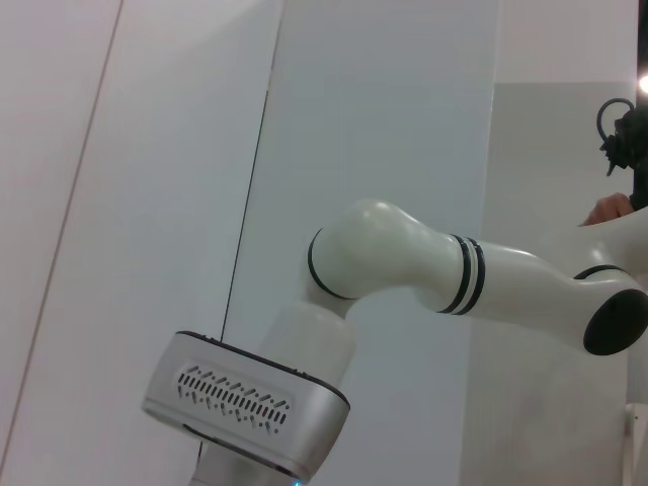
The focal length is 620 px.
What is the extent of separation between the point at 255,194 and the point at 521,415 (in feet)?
3.138

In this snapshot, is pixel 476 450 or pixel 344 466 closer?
pixel 344 466

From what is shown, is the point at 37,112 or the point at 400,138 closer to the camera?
the point at 37,112

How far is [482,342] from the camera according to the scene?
1.614 meters

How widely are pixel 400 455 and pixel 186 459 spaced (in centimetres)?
31.0

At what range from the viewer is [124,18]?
2.305ft

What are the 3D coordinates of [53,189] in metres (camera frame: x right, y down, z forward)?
(-0.261, -0.056, 0.615)

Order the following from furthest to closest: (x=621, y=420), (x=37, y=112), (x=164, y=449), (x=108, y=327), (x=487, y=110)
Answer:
(x=621, y=420), (x=487, y=110), (x=164, y=449), (x=108, y=327), (x=37, y=112)

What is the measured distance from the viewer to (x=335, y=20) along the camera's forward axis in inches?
43.12

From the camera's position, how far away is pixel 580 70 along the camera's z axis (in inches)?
76.65

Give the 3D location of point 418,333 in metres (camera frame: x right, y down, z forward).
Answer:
(0.153, 0.132, 0.930)

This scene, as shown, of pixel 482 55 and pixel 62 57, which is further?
pixel 482 55

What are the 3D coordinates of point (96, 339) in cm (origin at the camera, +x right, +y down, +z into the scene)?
(-24.6, 10.5, 69.2)

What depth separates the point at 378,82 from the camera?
1.053 meters

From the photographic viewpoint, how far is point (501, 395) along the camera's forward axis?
1.572m

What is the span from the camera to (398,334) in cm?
93.3

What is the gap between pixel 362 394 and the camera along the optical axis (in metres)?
0.917

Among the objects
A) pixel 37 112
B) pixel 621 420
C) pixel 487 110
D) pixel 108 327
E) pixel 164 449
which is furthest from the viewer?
pixel 621 420

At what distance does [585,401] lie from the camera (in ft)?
5.083

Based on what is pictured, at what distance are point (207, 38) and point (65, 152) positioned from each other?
332mm

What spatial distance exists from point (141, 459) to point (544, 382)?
43.98 inches

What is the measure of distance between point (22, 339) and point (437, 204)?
633 millimetres

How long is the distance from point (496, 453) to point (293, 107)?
1.010 meters
